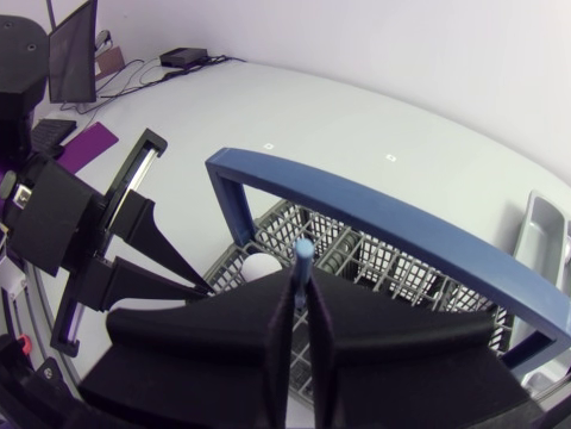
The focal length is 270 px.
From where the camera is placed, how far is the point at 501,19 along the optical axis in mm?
321

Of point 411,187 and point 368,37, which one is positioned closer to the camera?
point 411,187

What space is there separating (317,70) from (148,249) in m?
0.782

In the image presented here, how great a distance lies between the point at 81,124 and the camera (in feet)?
2.381

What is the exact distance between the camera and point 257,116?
0.600 m

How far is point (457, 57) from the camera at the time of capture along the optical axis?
461 mm

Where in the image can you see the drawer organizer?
(544, 217)

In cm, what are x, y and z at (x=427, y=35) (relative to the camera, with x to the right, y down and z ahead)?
(33.1, -42.4, 47.2)

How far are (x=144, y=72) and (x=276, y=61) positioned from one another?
678 mm

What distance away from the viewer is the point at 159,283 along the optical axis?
0.159 meters

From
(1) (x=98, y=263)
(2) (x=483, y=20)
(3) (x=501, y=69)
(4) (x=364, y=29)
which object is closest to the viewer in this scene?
(1) (x=98, y=263)

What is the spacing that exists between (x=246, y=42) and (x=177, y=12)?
0.506 meters

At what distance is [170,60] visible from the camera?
95.1 centimetres

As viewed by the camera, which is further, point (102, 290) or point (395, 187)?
point (395, 187)

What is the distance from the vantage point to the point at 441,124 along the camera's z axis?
550 mm

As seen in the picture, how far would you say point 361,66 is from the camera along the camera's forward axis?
25.57 inches

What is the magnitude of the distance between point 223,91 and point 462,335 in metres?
0.817

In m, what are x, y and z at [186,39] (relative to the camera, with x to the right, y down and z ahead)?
(-0.494, -0.823, 1.039)
